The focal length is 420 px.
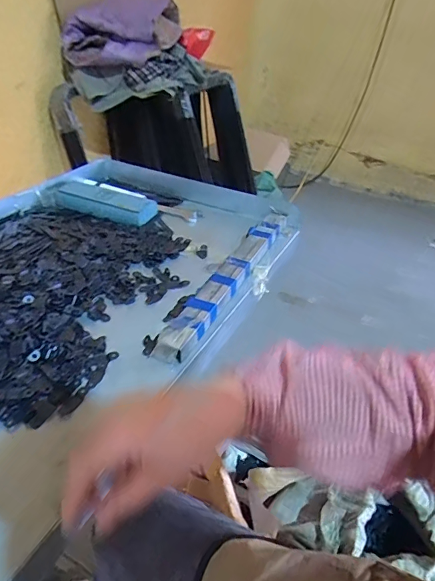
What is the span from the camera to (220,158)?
1949 millimetres

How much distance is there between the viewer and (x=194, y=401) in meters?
0.318

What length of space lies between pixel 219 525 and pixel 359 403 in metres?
0.289

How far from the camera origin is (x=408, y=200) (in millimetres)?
2359

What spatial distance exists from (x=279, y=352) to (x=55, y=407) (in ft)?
0.689

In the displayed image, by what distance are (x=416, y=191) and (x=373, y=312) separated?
1.248 meters

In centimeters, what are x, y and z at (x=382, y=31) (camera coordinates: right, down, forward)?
(69.3, -108.6, 178.3)

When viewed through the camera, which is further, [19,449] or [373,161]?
[373,161]

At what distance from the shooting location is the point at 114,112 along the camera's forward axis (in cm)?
163.7

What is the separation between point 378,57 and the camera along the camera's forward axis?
6.464ft

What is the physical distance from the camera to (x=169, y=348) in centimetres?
42.9

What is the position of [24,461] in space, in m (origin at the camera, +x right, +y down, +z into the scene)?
(-0.158, 0.139, 0.346)

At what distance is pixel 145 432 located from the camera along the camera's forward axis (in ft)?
1.047

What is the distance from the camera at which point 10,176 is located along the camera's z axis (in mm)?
1398

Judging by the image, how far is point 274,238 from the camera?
0.634m

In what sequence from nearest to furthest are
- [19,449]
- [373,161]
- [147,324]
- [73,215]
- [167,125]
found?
[19,449], [147,324], [73,215], [167,125], [373,161]

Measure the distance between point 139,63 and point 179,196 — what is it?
0.891 metres

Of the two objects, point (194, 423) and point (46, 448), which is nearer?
point (194, 423)

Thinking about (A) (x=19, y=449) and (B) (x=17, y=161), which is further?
(B) (x=17, y=161)

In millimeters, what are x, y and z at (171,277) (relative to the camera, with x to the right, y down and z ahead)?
(-59, -17, 550)

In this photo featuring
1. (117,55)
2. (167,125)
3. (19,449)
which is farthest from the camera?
(167,125)

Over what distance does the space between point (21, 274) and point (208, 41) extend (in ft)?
4.595

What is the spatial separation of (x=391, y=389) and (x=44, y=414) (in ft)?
0.975
